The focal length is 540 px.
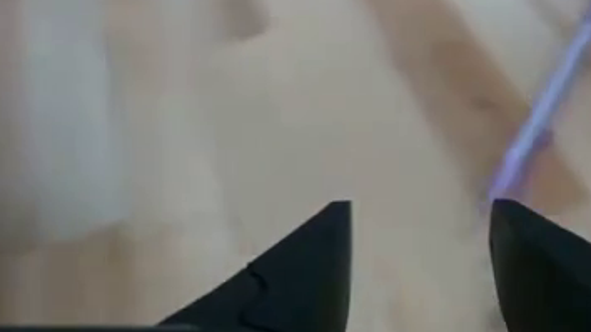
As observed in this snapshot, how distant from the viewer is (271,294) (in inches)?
2.74

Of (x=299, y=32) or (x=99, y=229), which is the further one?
(x=299, y=32)

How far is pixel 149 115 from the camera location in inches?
10.73

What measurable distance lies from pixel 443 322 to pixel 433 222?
38mm

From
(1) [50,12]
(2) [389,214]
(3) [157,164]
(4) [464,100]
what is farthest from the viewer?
(1) [50,12]

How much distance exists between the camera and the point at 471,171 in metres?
0.212

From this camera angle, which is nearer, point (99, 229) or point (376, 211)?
point (376, 211)

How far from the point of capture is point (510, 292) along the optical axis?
0.090 metres

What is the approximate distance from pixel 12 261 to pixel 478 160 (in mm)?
196

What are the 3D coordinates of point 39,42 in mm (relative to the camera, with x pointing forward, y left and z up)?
(326, 143, 71)

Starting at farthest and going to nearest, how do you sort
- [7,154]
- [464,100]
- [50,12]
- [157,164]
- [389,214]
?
1. [50,12]
2. [7,154]
3. [157,164]
4. [464,100]
5. [389,214]

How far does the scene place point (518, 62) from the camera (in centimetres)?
23.7

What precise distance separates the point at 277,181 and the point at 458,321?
0.093 meters

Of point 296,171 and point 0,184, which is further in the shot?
point 0,184

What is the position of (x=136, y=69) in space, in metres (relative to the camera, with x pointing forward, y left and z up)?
(0.294, 0.082, 0.051)

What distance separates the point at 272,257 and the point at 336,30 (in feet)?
0.702

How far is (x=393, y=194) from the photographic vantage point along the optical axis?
0.707ft

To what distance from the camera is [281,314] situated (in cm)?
6.4

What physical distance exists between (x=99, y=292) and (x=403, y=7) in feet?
0.632

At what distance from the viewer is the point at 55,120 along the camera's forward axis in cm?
28.5

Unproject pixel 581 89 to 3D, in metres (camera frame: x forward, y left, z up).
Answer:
(0.220, -0.126, 0.033)

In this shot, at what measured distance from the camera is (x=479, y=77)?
0.777 feet

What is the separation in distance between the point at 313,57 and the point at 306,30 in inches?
0.82
